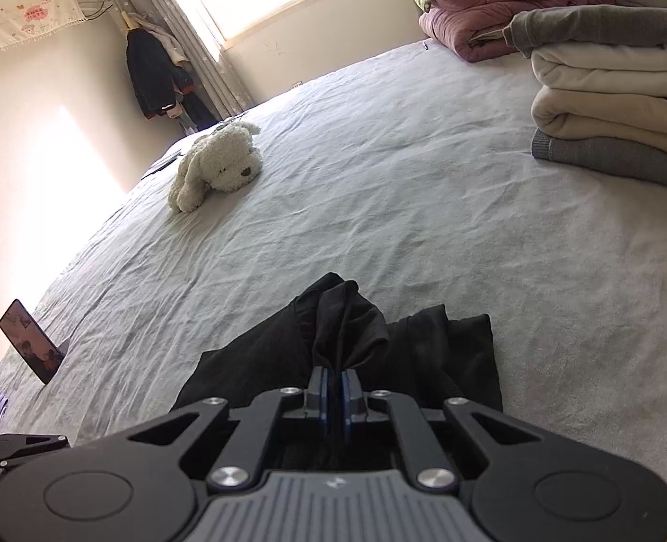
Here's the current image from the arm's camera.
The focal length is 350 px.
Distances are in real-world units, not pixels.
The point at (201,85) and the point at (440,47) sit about 205 cm from each other.
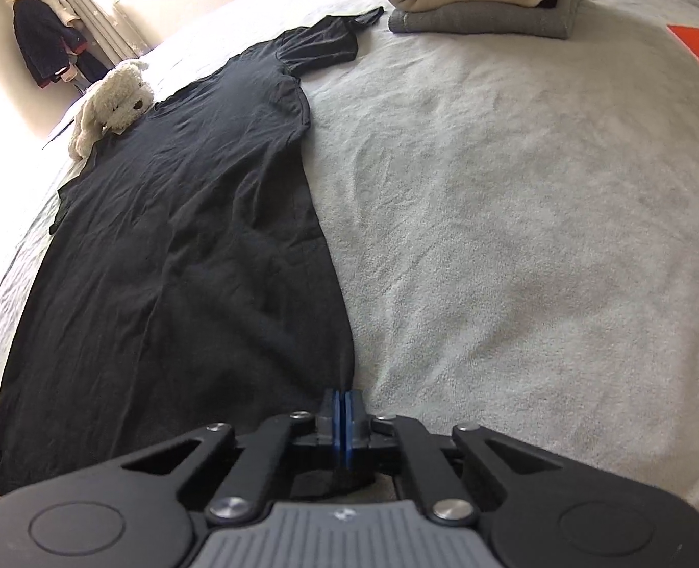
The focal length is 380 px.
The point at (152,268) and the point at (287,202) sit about 13 cm from each other.
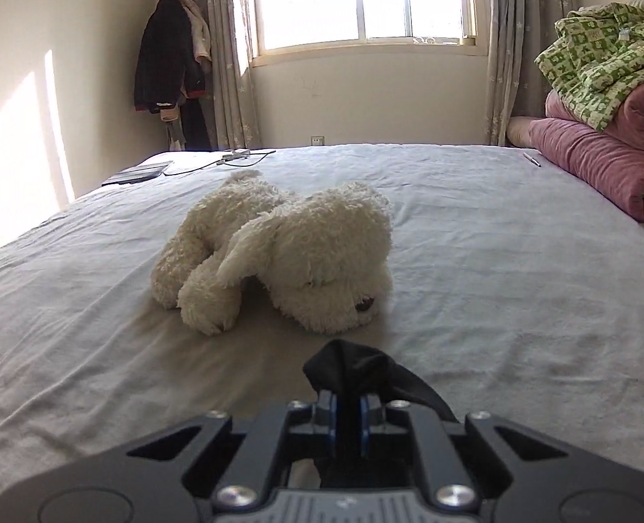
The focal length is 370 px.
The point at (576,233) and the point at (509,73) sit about 172 cm from each other.
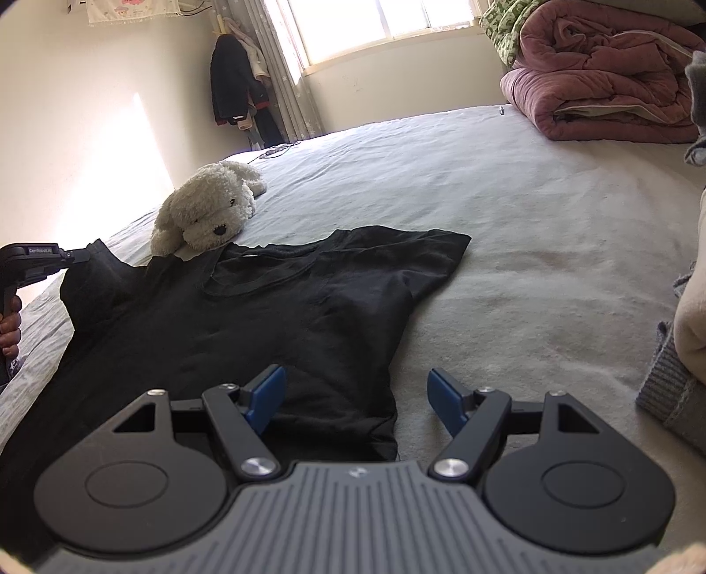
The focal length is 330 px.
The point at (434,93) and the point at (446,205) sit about 206 cm from each other.
